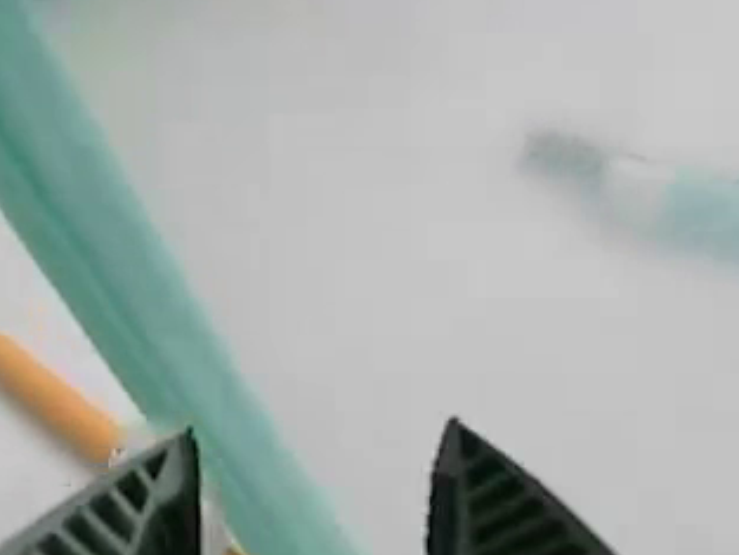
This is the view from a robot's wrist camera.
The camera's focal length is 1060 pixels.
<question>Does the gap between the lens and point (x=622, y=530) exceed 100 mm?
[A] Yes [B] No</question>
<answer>A</answer>
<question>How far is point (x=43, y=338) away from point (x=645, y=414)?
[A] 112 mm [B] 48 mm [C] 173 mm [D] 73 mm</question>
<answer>C</answer>
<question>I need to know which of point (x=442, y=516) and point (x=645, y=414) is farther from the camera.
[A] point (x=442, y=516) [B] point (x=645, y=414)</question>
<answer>B</answer>
